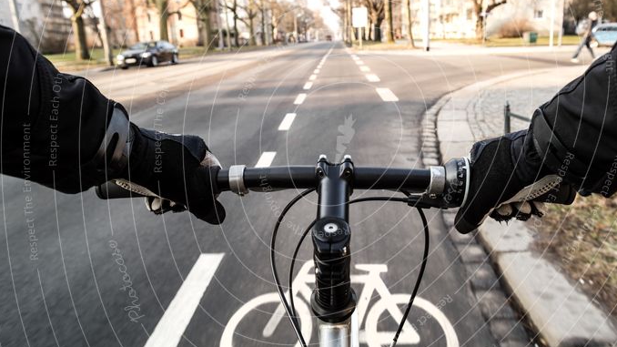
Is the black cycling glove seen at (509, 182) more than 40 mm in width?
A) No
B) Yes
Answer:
B
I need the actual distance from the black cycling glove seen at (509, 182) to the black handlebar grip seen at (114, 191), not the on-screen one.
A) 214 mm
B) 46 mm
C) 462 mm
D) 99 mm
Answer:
C
